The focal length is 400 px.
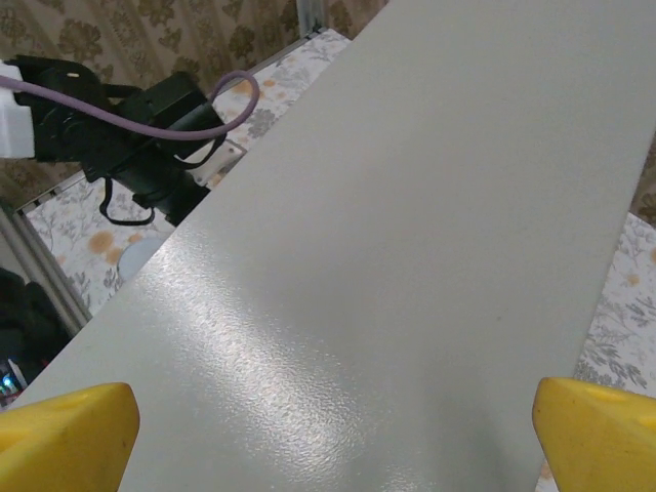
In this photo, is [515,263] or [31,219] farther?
[31,219]

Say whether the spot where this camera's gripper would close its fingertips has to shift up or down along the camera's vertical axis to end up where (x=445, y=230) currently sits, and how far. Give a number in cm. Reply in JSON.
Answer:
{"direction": "up", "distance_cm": 4.4}

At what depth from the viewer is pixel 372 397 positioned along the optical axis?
6.88 inches

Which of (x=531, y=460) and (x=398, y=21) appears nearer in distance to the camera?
(x=531, y=460)

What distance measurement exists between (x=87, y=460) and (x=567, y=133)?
0.280 m

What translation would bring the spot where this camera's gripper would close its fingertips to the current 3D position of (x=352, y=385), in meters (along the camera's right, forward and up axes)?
(0.008, 0.084, -0.027)

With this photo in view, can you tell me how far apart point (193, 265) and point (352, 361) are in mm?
96

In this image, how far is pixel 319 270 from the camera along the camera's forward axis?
8.14 inches

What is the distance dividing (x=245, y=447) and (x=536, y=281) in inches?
6.19

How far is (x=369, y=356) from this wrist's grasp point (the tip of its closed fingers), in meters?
0.093

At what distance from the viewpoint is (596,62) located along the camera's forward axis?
27.7 cm

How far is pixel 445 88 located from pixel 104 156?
0.295 metres

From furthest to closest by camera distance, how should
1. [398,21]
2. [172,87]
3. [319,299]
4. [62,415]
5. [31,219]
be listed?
[31,219] → [172,87] → [398,21] → [319,299] → [62,415]

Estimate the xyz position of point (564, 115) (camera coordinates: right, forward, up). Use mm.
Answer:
(149, 254, 84)

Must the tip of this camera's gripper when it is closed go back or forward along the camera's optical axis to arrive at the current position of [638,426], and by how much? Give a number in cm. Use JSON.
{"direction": "back", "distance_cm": 2.7}

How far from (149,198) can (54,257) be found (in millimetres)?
313

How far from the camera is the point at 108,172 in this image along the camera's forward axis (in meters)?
0.374

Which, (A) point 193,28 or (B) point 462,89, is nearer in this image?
(B) point 462,89

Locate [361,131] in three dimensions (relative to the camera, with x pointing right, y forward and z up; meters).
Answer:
(0.019, 0.253, 0.072)

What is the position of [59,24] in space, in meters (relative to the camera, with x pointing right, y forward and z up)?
(-0.410, 0.599, 0.335)

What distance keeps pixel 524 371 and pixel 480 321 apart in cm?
2.8

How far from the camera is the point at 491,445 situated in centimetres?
16.4

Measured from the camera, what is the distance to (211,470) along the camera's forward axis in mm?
162

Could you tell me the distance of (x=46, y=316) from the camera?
536 mm

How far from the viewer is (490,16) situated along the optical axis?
30.6cm

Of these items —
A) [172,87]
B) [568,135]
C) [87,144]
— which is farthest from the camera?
[172,87]

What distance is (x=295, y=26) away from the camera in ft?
3.012
